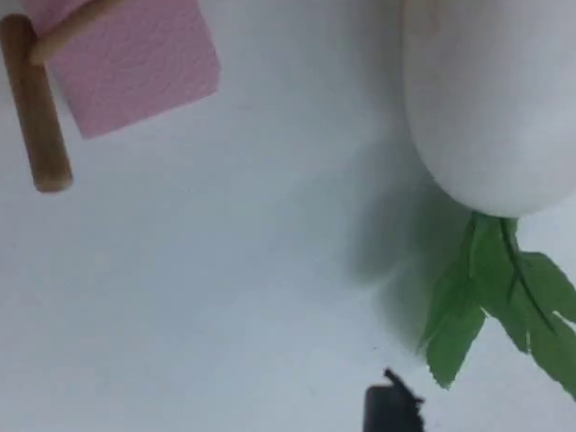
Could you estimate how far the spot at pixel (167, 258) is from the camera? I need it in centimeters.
It's 23.6 centimeters away.
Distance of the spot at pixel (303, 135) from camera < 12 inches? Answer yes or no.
yes
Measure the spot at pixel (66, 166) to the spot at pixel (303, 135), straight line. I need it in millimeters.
Close to 79 millimeters.
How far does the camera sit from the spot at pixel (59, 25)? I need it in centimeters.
Close to 17.9 centimeters.
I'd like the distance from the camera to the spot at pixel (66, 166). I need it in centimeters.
Maybe 17.9 centimeters.
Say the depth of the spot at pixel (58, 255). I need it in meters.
0.228 meters, roughly.
